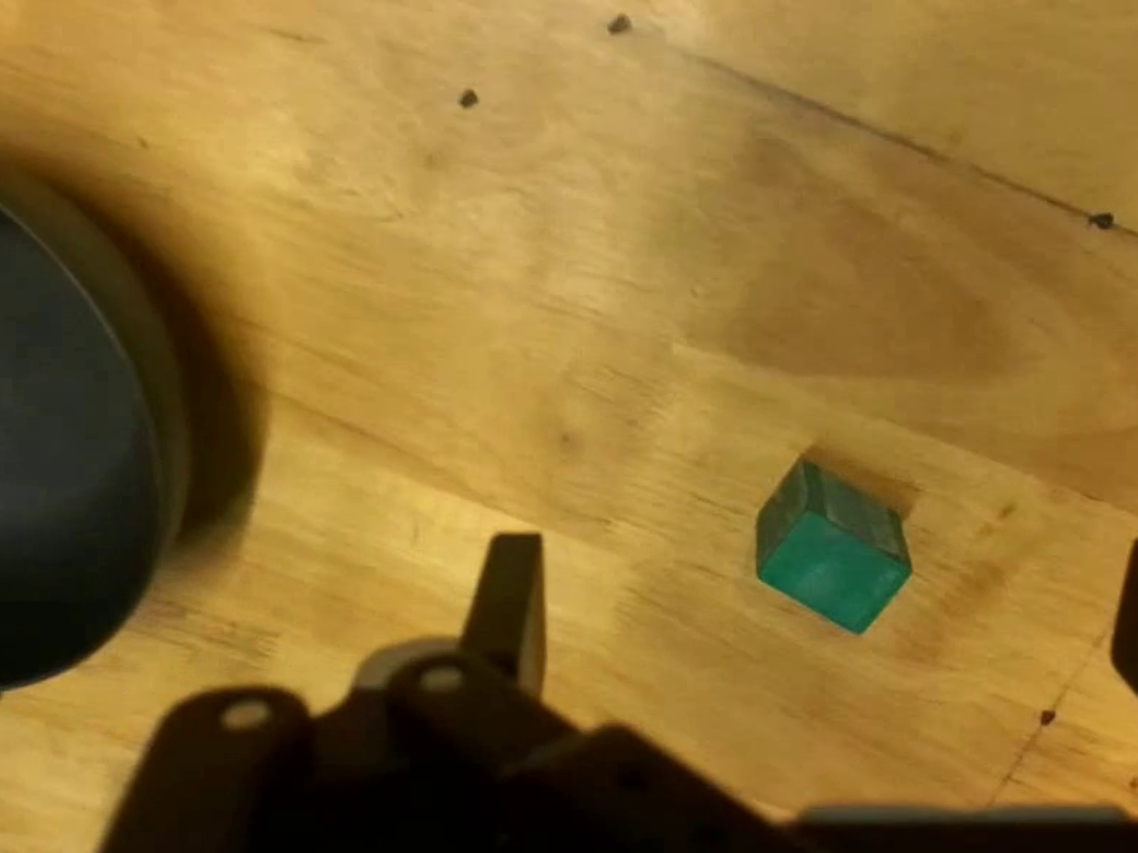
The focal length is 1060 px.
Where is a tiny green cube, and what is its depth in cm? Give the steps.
Position in the image: (830, 532)
Edge pixels: (764, 507), (898, 587)
Size in pixels = sqrt((898 - 764)^2 + (587 - 507)^2) = 156 px
True size: about 4.8 cm
Depth = focal length * true size / size in pixels = 1060 * 4.8 / 156 = 32.6 cm
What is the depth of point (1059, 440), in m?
0.317
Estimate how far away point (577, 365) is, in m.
0.326
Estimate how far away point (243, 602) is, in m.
0.372
